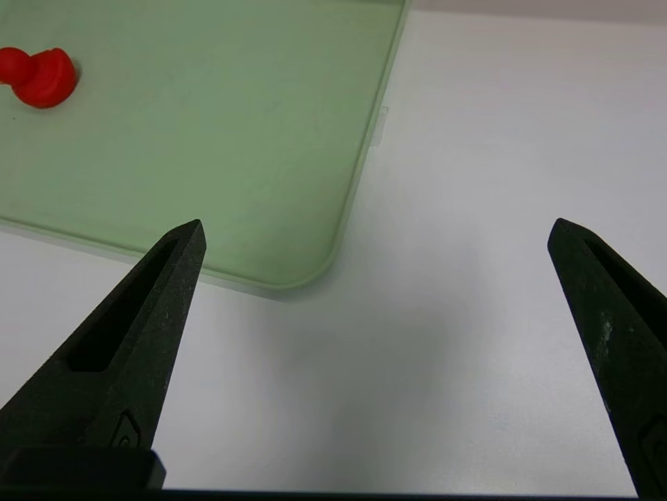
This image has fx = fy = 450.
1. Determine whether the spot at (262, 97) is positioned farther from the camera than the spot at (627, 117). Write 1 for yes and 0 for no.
1
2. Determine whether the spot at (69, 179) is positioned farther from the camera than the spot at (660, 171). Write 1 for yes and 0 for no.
1
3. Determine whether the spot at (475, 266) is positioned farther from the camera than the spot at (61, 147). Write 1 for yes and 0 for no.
0
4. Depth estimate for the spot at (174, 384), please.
26.1 cm, roughly.
